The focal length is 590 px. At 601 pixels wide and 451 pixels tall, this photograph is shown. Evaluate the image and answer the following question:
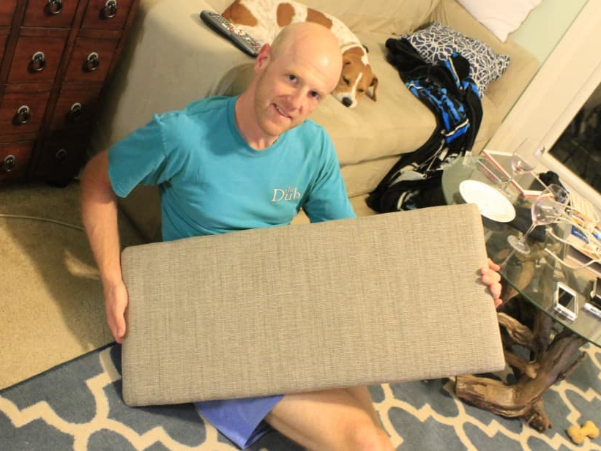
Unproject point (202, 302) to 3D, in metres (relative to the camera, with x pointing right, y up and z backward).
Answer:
(-0.23, -0.18, -1.36)

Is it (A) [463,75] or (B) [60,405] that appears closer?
(B) [60,405]

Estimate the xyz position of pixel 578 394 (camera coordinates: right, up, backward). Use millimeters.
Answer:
(1078, -654, -2274)

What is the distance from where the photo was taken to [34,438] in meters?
1.30

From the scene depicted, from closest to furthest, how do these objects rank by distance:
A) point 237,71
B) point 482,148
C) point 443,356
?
point 443,356, point 237,71, point 482,148

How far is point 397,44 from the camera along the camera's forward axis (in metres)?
3.19

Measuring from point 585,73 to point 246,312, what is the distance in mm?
3082

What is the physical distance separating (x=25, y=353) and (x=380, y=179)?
70.5 inches

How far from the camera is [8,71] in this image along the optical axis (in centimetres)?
156

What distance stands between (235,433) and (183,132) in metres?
0.74

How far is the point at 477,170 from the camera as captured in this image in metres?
2.35

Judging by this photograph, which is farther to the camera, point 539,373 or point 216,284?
point 539,373

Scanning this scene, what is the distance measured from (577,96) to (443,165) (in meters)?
1.65

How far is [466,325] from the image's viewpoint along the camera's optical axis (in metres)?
1.28

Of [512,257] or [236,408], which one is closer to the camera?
[236,408]

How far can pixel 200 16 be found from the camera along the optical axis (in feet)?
5.69

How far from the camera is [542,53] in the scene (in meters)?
3.57

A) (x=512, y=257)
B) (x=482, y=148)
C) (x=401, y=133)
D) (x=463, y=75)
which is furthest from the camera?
(x=482, y=148)

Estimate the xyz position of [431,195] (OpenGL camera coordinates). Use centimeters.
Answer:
(57, 13, -254)

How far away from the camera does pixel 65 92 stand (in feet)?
5.69

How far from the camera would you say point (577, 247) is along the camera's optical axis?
2.00 meters

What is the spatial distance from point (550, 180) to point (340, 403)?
1.64 metres

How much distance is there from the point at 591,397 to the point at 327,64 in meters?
1.81
